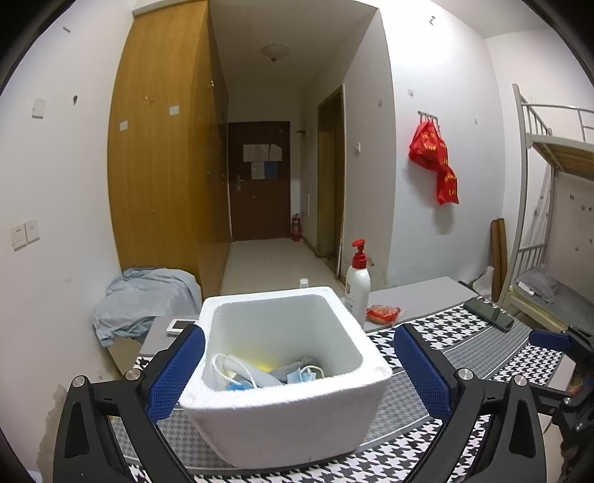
Prompt: Please tell me the depth of the spot at pixel (283, 310) as seen from the camera.
Response: About 1.0 feet from the camera.

Prompt: closer one? the spot at pixel (286, 269) / the spot at pixel (388, 140)
Response: Should be the spot at pixel (388, 140).

Prompt: How far away does the spot at pixel (341, 288) sit from the point where this was shot?
Response: Maybe 7.4 feet.

Prompt: What is the distance between the camera and the spot at pixel (389, 308)?
Response: 1.6 feet or so.

Prompt: How far away does the spot at pixel (459, 152) sit from the point where this was shot?
Response: I'd say 4.4 feet.

